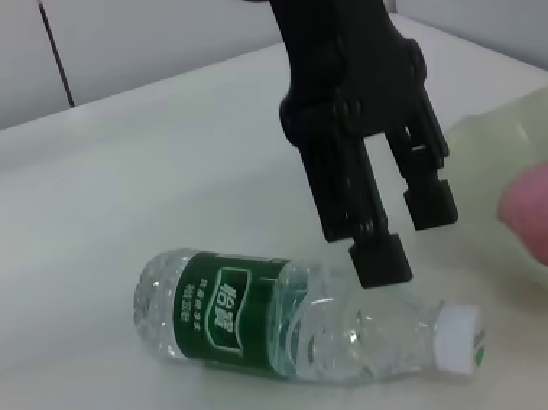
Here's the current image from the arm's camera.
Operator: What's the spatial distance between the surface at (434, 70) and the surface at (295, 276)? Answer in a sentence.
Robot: Going straight from the surface at (434, 70) to the surface at (295, 276) covers 41.9 cm.
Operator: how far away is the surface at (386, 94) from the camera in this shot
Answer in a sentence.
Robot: The z-distance from the camera to the surface at (386, 94) is 35.7 cm.
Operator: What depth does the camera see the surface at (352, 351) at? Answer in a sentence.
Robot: The scene depth at the surface at (352, 351) is 42.0 cm.
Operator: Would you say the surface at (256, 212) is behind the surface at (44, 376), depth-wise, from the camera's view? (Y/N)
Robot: Y.
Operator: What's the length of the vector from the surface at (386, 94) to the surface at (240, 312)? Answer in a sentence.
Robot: Taking depth into account, the surface at (386, 94) and the surface at (240, 312) are 13.6 cm apart.
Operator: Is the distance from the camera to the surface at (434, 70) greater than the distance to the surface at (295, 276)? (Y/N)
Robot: Y.
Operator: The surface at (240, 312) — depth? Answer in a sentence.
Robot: The camera sees the surface at (240, 312) at a depth of 43.0 cm.
